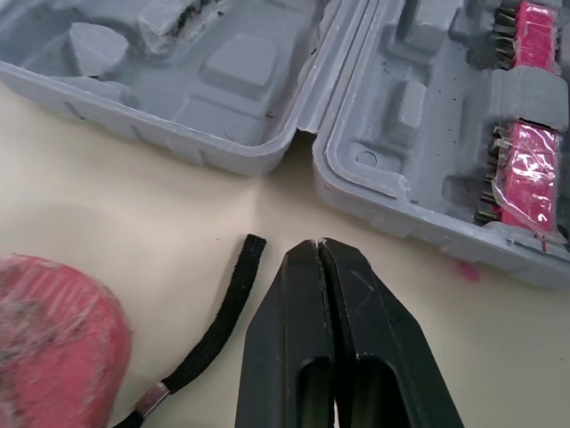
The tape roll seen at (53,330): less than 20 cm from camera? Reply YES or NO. YES
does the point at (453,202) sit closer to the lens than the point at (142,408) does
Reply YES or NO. NO
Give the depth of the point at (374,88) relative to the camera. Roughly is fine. Measured from the camera, the point at (374,88) is 14 cm away.
